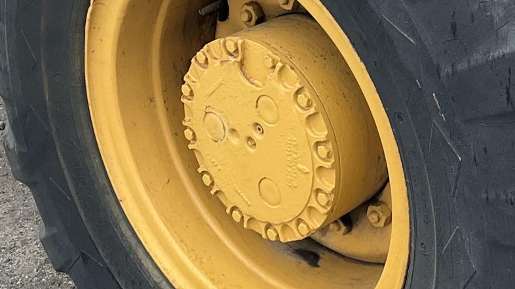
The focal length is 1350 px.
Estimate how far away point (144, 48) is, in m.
2.010
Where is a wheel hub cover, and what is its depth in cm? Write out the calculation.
Position in the image: (280, 129)
Edges: (238, 33), (324, 223)
Span in the image = √((324 - 238)² + (223 - 33)²) = 209 px
True span ≈ 29.1 cm
Distance = focal length · true span / span in the image = 1350 · 29.1 / 209 = 188.0 cm
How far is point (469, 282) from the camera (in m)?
1.615
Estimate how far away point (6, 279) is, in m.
2.512
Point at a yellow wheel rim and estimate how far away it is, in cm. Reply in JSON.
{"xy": [234, 179], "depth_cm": 193.7}
